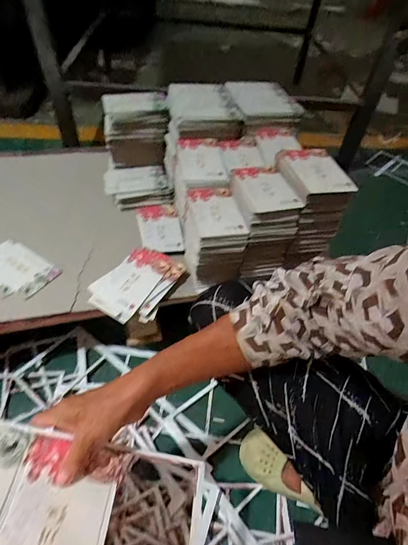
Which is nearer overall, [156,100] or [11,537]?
[11,537]

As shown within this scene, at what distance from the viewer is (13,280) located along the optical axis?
65.5cm

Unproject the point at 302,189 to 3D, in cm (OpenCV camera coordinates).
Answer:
(16.7, -14.1, 55.2)

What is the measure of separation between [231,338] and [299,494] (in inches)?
14.09

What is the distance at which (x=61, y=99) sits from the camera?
1.05 m

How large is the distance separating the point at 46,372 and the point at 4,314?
0.15 metres

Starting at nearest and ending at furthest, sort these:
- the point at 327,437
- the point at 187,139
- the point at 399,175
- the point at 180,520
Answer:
the point at 327,437 → the point at 180,520 → the point at 187,139 → the point at 399,175

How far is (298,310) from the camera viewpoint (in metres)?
0.34

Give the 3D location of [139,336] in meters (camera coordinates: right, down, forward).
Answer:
(-0.144, 0.143, 0.726)

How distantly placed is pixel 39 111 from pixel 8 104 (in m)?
0.12

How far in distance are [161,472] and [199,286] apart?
33.8 centimetres

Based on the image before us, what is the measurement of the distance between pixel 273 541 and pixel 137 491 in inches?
9.05

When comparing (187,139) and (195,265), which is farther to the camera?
(187,139)

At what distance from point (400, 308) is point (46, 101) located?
1.45m

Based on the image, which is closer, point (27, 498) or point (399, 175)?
point (27, 498)

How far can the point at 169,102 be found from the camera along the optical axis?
78.4 centimetres

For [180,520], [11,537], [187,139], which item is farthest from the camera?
[187,139]

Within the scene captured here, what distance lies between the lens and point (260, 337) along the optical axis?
1.134 feet

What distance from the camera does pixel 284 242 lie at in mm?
603

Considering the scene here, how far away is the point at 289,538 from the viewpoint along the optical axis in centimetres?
51.8

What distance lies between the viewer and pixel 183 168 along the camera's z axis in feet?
2.15

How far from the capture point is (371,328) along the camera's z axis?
0.927ft

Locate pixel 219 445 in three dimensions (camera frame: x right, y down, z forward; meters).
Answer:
(0.029, 0.324, 0.610)
